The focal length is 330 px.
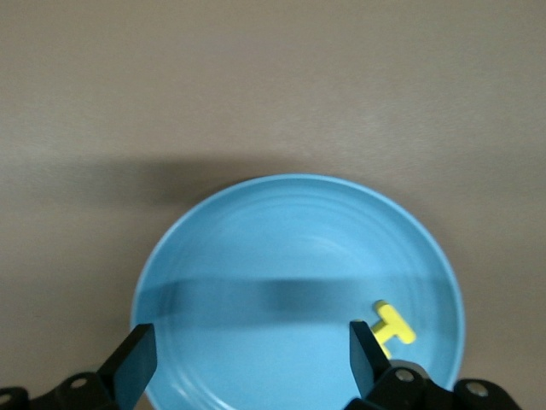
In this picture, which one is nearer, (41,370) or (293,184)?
(293,184)

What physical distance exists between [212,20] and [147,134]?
8.0 centimetres

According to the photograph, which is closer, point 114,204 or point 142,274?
point 142,274

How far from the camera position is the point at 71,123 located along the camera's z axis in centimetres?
20.7

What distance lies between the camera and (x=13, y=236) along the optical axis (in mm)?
217

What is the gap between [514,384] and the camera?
0.736 ft

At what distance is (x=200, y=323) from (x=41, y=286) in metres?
0.112

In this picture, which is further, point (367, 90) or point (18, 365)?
point (18, 365)

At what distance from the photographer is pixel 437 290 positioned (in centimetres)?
20.0

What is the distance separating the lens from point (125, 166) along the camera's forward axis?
8.27 inches

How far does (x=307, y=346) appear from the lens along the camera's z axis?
219mm

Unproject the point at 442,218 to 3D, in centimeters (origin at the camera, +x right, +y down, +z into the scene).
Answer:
(10.8, 0.8, 21.1)

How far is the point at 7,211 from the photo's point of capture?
215 millimetres

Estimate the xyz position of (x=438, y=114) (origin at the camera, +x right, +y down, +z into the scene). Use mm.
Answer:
(101, -57, 203)

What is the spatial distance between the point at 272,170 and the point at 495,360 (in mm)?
198

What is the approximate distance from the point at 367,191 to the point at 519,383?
0.178m

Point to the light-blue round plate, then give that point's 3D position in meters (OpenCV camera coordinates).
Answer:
(257, 231), at (-0.011, 0.016, 0.209)

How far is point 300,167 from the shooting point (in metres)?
0.209
